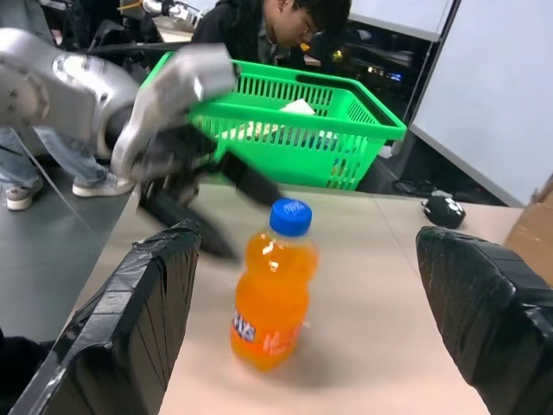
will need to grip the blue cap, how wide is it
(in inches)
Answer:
1.2
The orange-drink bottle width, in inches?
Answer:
2.0
